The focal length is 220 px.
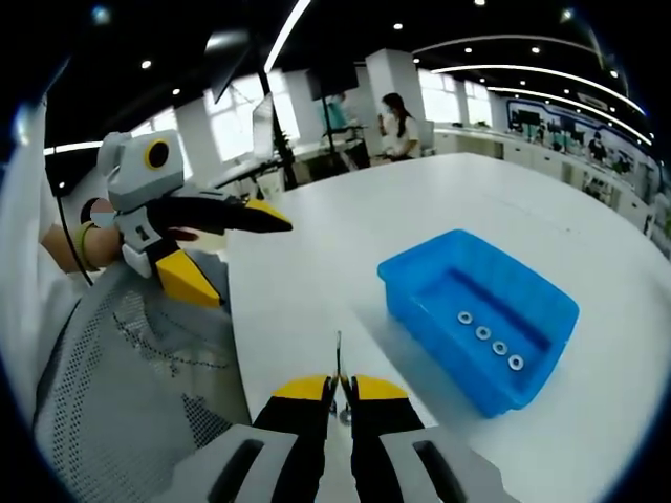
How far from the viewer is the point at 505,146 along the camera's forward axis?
171.0 centimetres

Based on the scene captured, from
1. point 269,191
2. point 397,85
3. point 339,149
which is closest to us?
point 269,191

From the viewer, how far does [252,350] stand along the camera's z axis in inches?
8.18

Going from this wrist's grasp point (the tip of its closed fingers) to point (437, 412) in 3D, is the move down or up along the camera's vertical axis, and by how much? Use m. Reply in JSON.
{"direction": "down", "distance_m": 0.046}

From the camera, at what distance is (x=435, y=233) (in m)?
0.325

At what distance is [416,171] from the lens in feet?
2.123

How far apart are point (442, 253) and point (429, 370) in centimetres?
12.8

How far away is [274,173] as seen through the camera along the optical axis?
1.885 feet

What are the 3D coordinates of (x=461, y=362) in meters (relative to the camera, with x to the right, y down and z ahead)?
(0.086, 0.065, 0.127)

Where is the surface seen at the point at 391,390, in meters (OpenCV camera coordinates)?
(0.024, 0.054, 0.086)

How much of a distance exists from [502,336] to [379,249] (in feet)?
0.671

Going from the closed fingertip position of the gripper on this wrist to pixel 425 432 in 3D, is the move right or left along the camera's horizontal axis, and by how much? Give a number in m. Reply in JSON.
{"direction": "right", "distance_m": 0.023}

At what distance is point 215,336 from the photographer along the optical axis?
226 mm

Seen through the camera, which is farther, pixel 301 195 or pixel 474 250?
pixel 301 195

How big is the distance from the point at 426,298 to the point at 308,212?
0.348 meters

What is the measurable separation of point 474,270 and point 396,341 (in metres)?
0.120

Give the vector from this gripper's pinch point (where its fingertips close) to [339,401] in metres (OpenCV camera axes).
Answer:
(-0.003, 0.044, 0.028)

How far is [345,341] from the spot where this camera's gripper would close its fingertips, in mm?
77

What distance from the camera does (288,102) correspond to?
3.241 metres

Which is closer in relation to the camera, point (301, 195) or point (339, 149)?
point (301, 195)

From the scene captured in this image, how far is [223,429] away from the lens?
5.93 inches

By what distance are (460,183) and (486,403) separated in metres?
0.562

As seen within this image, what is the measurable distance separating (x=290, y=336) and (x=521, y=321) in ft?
0.781

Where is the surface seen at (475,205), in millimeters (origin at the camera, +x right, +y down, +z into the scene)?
(285, -130, 384)

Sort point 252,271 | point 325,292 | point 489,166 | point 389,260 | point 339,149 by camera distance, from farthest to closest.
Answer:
point 339,149
point 489,166
point 252,271
point 325,292
point 389,260

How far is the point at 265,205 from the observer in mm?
190

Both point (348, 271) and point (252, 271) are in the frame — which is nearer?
point (348, 271)
